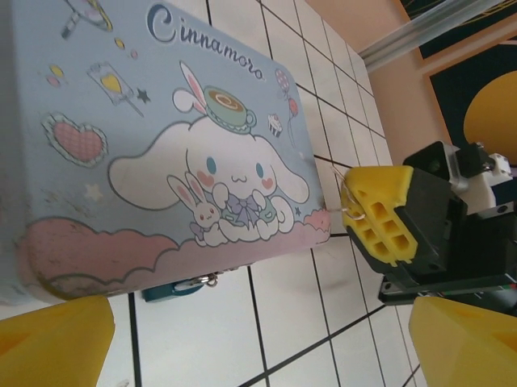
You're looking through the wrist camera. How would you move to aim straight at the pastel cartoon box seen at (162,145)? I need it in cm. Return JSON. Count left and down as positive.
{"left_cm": 3.9, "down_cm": -3.4}

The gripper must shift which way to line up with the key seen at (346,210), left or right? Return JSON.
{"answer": "right"}

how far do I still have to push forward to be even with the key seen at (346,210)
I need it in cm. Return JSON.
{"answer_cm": 11.7}

